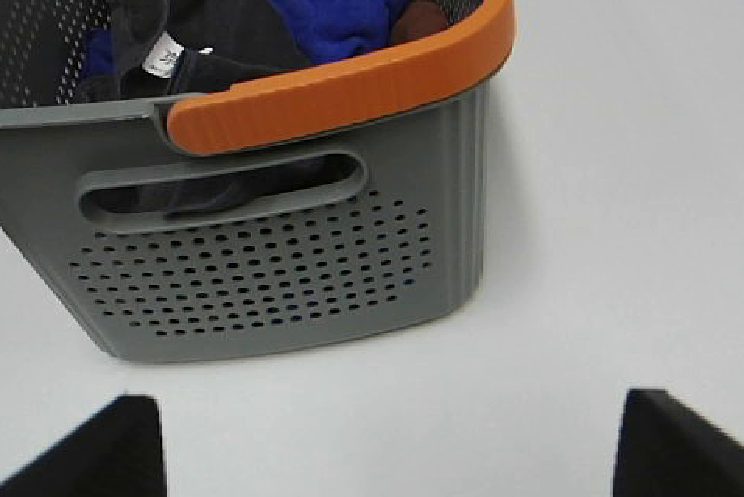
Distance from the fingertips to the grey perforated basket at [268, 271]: 261 millimeters.
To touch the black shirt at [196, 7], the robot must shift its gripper 119 millimeters to the left, 38 millimeters up and 429 millimeters forward.
